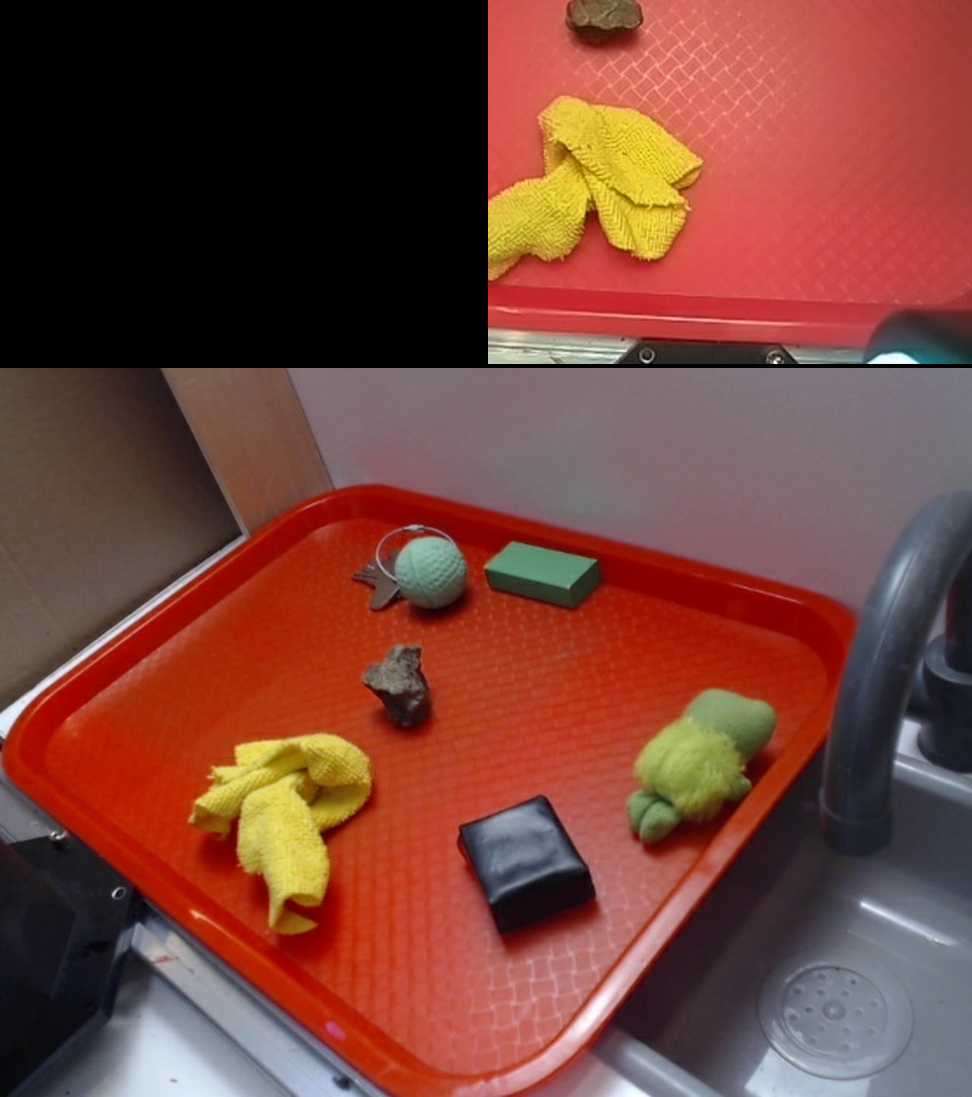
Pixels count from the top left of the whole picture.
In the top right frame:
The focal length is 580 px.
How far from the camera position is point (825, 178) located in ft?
0.989

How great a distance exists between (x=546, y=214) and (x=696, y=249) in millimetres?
78

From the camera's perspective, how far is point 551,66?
0.931 ft

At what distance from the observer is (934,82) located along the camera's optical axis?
31.3 centimetres

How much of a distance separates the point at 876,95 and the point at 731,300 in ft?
0.420

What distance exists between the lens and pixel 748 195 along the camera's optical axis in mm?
295

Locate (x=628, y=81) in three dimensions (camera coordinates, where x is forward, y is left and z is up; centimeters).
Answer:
(28.9, 5.1, 5.1)

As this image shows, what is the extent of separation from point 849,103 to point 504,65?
0.178 m

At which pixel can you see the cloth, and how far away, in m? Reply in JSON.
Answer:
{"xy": [588, 189], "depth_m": 0.253}

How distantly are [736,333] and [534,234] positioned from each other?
10.5 centimetres

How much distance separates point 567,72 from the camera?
11.22 inches

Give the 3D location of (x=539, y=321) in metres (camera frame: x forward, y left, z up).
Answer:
(0.265, 0.089, -0.067)

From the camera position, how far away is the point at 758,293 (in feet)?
0.964

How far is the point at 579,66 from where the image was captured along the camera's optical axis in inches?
11.26

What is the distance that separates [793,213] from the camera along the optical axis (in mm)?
298
